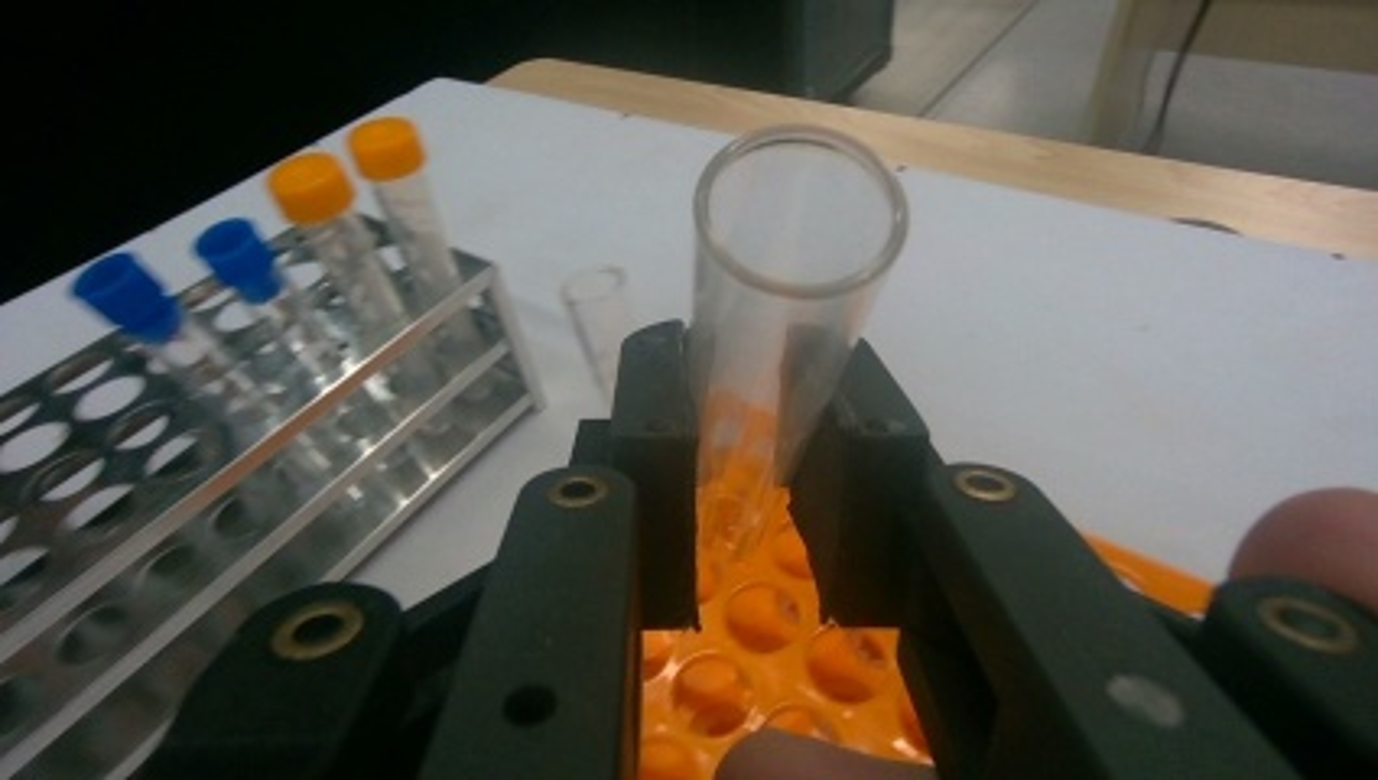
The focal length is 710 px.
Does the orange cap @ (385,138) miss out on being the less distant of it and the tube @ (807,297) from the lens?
yes
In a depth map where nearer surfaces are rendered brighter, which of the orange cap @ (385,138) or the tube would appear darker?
the orange cap
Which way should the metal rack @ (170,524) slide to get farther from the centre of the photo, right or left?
left
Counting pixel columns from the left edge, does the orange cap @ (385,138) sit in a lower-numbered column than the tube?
yes
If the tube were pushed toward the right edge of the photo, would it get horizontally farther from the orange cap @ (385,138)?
yes
